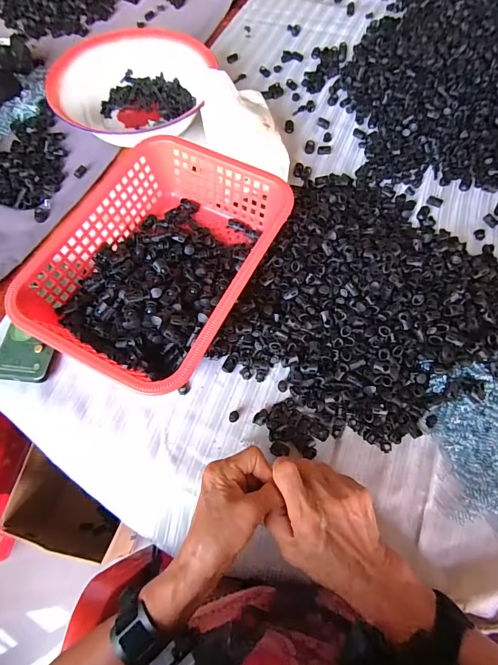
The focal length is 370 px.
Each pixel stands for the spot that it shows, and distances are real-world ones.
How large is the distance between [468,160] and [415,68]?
7.32 inches

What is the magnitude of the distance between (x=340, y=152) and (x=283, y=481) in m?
0.487

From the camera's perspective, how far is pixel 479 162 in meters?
0.525

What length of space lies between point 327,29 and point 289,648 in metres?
0.909

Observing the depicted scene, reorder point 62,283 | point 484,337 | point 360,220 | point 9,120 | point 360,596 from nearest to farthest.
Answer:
1. point 360,596
2. point 484,337
3. point 62,283
4. point 360,220
5. point 9,120

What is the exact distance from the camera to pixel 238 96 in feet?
1.738

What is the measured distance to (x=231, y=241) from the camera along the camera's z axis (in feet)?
1.677

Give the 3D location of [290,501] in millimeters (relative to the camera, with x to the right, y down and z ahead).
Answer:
(34, 138, 306)

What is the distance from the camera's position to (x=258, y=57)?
667 mm

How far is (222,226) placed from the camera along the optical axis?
20.41 inches

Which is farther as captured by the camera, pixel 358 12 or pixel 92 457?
pixel 358 12

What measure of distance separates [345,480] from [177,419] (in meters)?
0.190

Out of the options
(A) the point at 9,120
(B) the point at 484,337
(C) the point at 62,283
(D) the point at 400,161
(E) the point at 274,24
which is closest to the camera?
(B) the point at 484,337

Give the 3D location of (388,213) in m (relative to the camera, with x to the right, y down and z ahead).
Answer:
(0.192, -0.164, 0.513)

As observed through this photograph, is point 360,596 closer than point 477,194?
Yes

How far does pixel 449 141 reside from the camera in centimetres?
54.2

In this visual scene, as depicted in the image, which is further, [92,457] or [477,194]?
[477,194]

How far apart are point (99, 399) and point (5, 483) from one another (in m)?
0.509

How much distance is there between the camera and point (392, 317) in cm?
41.2

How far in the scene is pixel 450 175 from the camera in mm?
531

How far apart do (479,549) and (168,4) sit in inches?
40.20

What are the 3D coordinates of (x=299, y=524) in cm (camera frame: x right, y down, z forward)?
(4.0, 15.3, 29.9)

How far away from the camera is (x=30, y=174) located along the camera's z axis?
550mm
